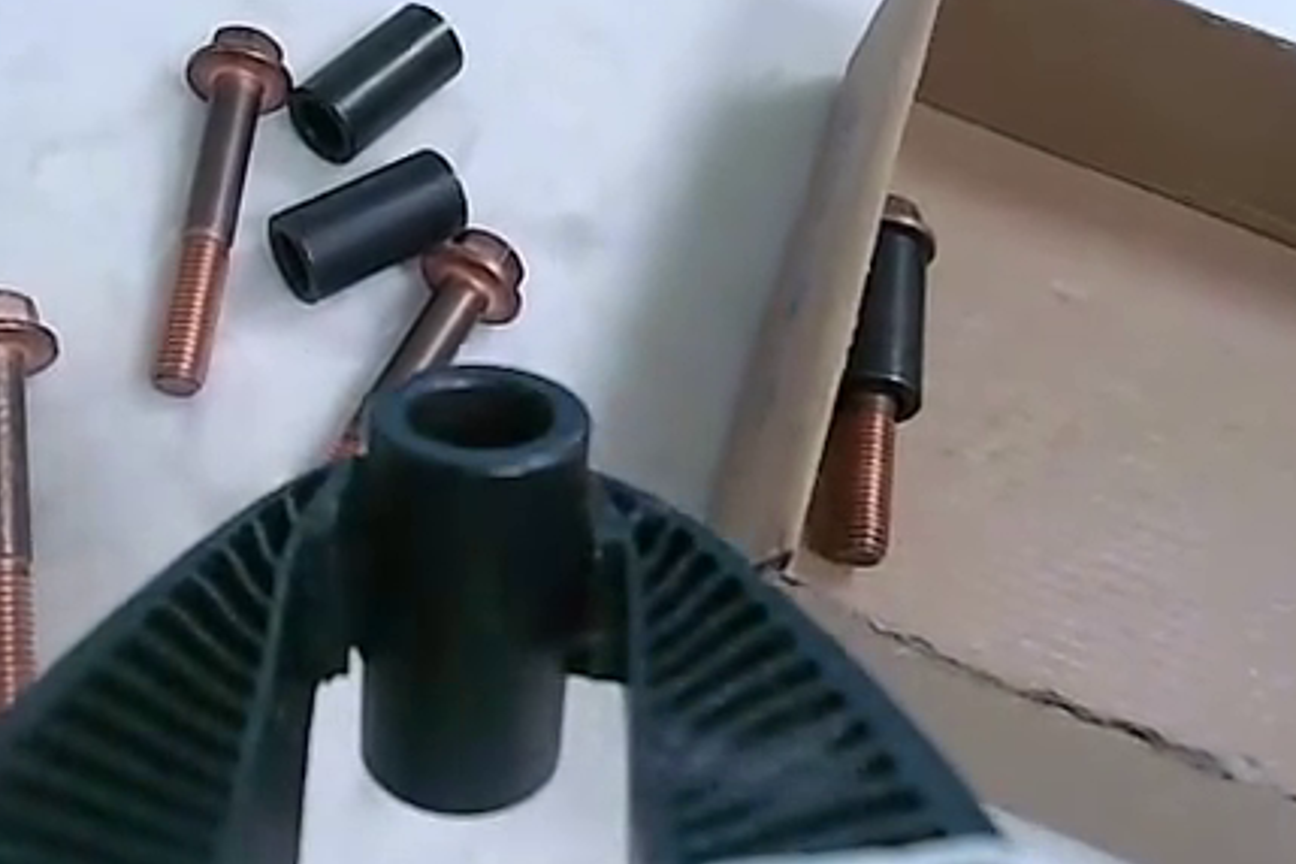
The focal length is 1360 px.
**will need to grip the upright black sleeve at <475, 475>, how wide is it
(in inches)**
Around 0.9 in, I'd say.

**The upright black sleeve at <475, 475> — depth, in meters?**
Approximately 0.116 m.

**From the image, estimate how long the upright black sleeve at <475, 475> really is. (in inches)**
1.7 in or so.

